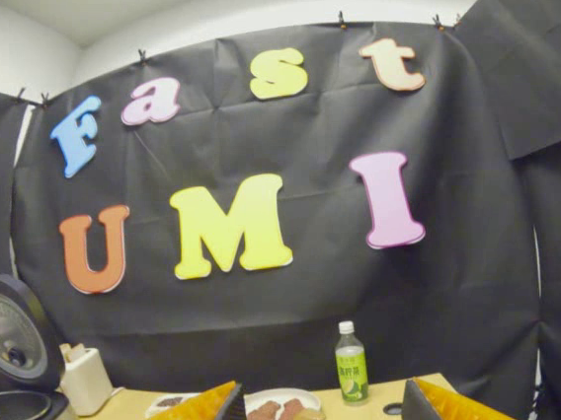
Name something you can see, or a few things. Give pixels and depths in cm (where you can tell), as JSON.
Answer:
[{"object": "cooker", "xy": [12, 399]}, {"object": "green bottle", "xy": [353, 375], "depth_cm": 55.2}, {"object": "white container", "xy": [84, 381], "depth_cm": 58.4}]

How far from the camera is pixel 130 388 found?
0.80m

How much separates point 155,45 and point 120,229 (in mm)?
1020

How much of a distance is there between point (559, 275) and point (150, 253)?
121.0 cm

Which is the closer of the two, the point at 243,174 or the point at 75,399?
the point at 75,399

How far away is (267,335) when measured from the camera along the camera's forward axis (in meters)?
0.81

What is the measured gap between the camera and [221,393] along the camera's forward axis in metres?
0.12

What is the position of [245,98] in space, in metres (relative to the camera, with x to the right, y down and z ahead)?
(-0.127, -0.446, 1.035)

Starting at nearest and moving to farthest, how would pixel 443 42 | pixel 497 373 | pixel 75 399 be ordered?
pixel 75 399, pixel 497 373, pixel 443 42

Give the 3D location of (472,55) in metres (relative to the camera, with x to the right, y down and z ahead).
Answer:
(0.661, -0.693, 0.869)

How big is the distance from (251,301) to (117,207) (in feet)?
1.92

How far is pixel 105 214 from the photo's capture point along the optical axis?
0.98 m

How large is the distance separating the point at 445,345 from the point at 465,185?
0.53m

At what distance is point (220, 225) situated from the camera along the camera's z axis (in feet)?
3.08

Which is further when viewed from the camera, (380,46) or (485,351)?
(380,46)

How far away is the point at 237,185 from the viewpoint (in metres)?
0.96

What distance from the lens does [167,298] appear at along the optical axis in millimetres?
884

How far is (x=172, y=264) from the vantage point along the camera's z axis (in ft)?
2.99
